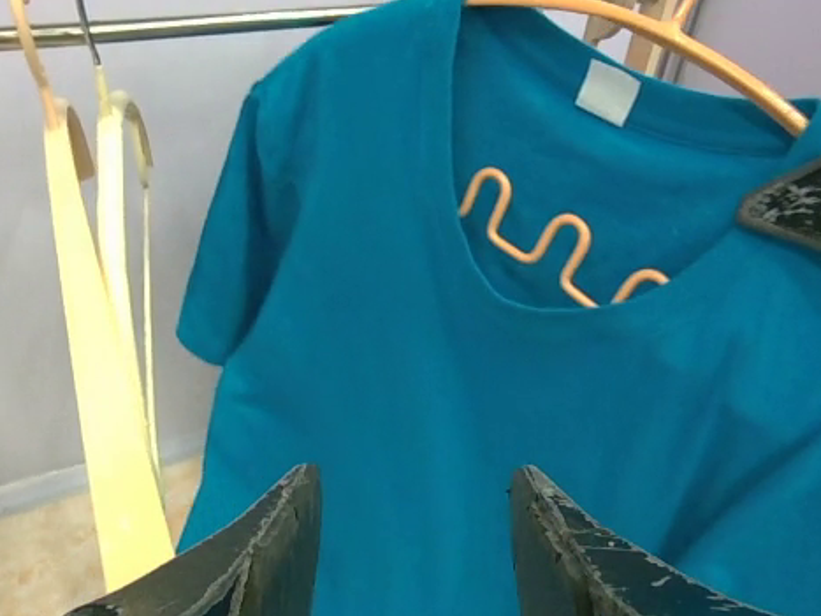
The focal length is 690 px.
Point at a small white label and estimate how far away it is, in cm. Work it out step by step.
Pixel: (609, 90)
Edges: (583, 81), (633, 104)
Span in the image = √((633 - 583)² + (104 - 81)²) = 55 px
True span ≈ 2.5 cm
Distance from the camera = focal length · true span / span in the image = 690 · 2.5 / 55 = 31.4 cm
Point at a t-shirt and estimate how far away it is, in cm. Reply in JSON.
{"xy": [753, 416], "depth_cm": 30.4}
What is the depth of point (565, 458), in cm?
36.1
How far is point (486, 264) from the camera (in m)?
0.352
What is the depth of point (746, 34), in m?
0.811
